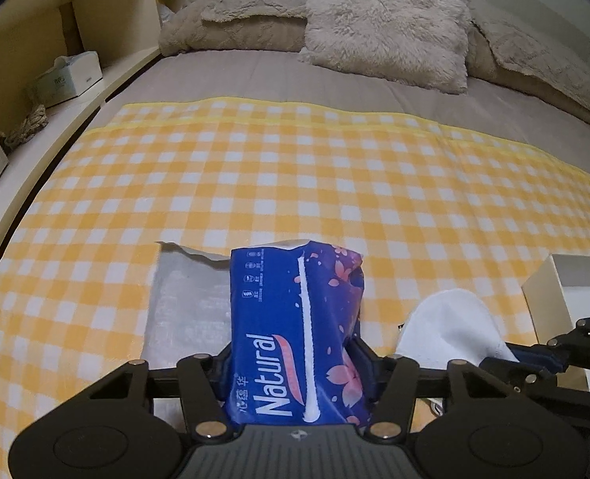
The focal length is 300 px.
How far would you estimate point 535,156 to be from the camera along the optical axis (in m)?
0.368

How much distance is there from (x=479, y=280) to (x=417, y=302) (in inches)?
2.87

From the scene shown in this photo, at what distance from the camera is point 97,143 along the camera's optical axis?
317mm

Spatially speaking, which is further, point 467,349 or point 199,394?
point 467,349

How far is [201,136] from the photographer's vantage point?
32.9cm

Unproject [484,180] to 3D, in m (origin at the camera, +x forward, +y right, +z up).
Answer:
(0.317, 0.239, 0.082)

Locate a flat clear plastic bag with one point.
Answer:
[184,298]

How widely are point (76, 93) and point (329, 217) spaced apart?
0.540 meters

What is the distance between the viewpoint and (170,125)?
1.128 ft

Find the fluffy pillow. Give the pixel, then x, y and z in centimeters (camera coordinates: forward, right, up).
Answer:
[390,34], at (44.8, 17.9, 40.4)

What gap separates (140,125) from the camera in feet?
1.131

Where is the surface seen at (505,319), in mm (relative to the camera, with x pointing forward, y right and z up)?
(201, 182, -63)

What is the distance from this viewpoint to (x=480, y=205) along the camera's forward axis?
0.290 meters

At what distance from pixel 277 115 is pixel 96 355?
13.37 inches

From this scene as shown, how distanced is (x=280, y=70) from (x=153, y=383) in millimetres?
557

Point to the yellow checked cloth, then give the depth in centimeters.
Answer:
[299, 184], 28.6 centimeters

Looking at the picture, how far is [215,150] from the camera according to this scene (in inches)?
12.24

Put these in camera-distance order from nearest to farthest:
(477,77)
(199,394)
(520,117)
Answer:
1. (199,394)
2. (520,117)
3. (477,77)

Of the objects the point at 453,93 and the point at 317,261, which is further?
the point at 453,93

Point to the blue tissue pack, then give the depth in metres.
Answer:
[295, 322], 0.125 metres

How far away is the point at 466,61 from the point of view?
22.36 inches

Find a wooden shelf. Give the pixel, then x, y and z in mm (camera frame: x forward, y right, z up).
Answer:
(74,117), at (342, -346, 208)
